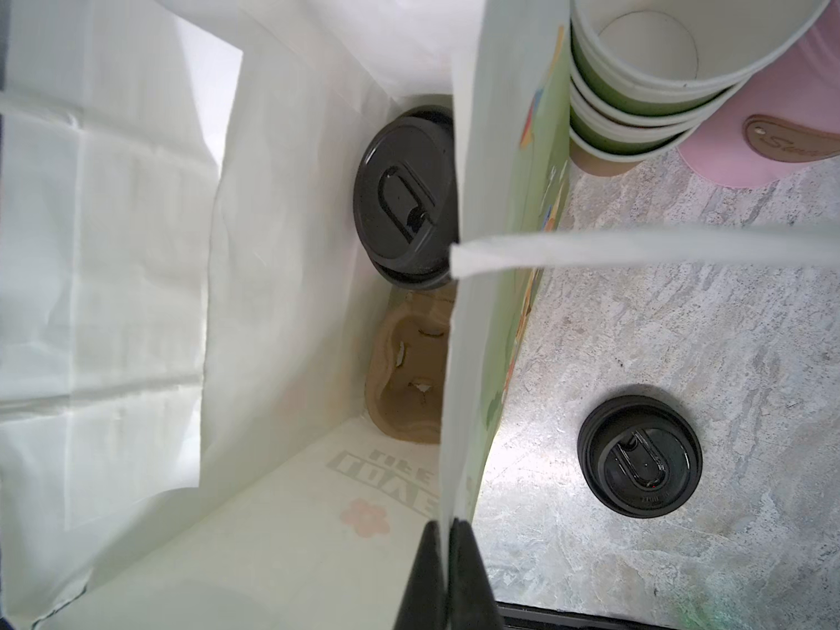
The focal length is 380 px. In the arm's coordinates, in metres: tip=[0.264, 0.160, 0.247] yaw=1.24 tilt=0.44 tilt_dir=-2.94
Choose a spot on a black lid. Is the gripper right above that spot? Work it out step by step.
Black lid: at (639, 449)
Spot straight below the gripper: (452, 515)
Error right in the picture ≈ 0.101 m
Error up in the picture ≈ -0.055 m, ignoring height (the point only appears above the landing spot because of the viewpoint)
Picture right, in the arm's axes = (cos(yaw), sin(yaw)) = (cos(1.24), sin(1.24)) = (0.325, 0.946)
Picture up, in the arm's axes = (-sin(yaw), cos(yaw)) = (-0.946, 0.325)
Move = error right × picture right + error up × picture up = 0.101 × (0.325, 0.946) + (-0.055) × (-0.946, 0.325) = (0.085, 0.078) m
Goal = tip + move = (0.264, 0.160) + (0.085, 0.078) = (0.349, 0.238) m
Distance to move = √(0.085² + 0.078²) = 0.115 m
Lined up (within 0.02 m)? 0.115 ≥ 0.02, so no
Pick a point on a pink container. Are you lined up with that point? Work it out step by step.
Pink container: at (839, 89)
Spot straight below the gripper: (452, 515)
Error right in the picture ≈ 0.142 m
Error up in the picture ≈ 0.135 m
Picture right, in the arm's axes = (cos(yaw), sin(yaw)) = (cos(1.24), sin(1.24)) = (0.325, 0.946)
Picture up, in the arm's axes = (-sin(yaw), cos(yaw)) = (-0.946, 0.325)
Move = error right × picture right + error up × picture up = 0.142 × (0.325, 0.946) + 0.135 × (-0.946, 0.325) = (-0.082, 0.178) m
Goal = tip + move = (0.264, 0.160) + (-0.082, 0.178) = (0.182, 0.338) m
Distance to move = √((-0.082)² + 0.178²) = 0.196 m
Lined up (within 0.02 m)? 0.196 ≥ 0.02, so no
